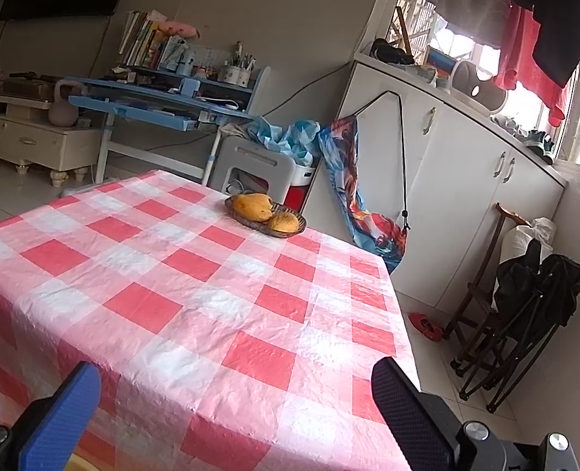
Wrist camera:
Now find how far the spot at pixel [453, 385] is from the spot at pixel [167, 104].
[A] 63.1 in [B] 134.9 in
A
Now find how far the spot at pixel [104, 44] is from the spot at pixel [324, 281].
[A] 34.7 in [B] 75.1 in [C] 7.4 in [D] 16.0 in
B
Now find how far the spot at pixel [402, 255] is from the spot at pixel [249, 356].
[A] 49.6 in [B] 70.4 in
A
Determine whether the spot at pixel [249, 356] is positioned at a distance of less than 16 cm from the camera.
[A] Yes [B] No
B
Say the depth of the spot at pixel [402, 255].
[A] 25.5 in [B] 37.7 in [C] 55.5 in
C
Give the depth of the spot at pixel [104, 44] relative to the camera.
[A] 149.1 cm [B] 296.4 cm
A
